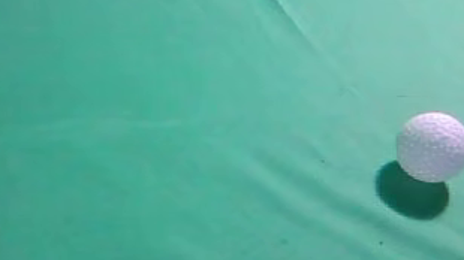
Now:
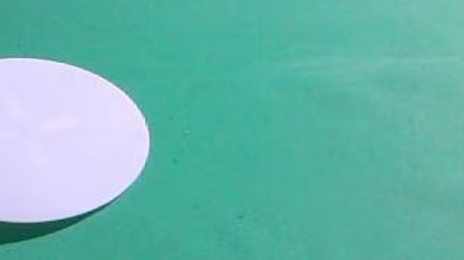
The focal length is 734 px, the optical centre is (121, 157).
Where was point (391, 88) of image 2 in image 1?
[124, 153]
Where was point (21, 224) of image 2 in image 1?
out of view
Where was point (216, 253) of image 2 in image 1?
out of view
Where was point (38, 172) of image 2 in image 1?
out of view
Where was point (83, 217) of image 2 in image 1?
out of view
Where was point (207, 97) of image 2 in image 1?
out of view
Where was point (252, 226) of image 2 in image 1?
out of view
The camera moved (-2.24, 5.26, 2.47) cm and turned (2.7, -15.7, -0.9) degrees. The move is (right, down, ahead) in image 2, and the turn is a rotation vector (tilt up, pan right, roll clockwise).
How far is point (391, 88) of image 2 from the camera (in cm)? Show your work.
In image 1: (124, 153)
Lens distortion: small
Corrected for the turn = (124, 153) rotated by (-2.7, 15.7, 0.9) degrees = (330, 190)
Shift in y = 190 - 88 = 102 px
Pixels from centre = 190 - 157 = 33 px
Depth = (focal length × move down - pixels from centre × move ahead) / shift = (734 × 5.26 - 33 × 2.47) / 102 = (3860.84 - 81.51) / 102 = 3779.33 / 102 = 37.1 cm
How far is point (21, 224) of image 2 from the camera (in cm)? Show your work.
In image 1: out of view, so can't triangulate
Estimated depth ≈ 30.8 cm
